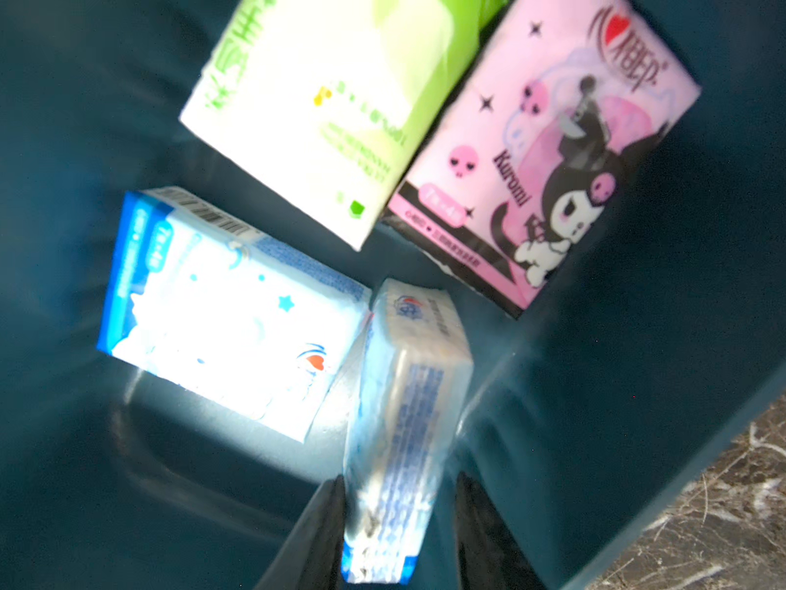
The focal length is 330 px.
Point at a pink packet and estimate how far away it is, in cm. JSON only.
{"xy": [575, 93], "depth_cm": 7.9}
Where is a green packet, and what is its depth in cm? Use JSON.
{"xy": [326, 82], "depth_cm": 7.6}
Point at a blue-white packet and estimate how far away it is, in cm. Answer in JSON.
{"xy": [228, 314], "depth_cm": 9.8}
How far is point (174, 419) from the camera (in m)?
0.140
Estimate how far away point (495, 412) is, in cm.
13.7
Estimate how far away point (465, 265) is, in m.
0.092
